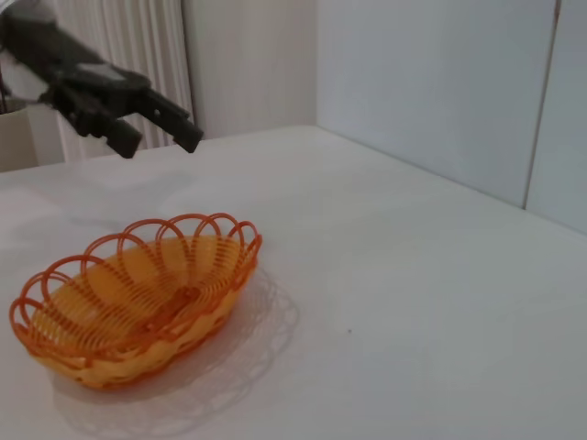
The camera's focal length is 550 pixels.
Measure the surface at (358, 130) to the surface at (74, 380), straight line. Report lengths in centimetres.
55.7 centimetres
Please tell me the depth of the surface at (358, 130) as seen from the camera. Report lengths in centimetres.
79.4 centimetres
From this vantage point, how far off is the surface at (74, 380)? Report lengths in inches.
13.1 inches
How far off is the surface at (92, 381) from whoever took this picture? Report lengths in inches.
12.4 inches
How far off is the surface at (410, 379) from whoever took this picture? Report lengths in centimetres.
32.6 centimetres
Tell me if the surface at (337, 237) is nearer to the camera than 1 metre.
yes
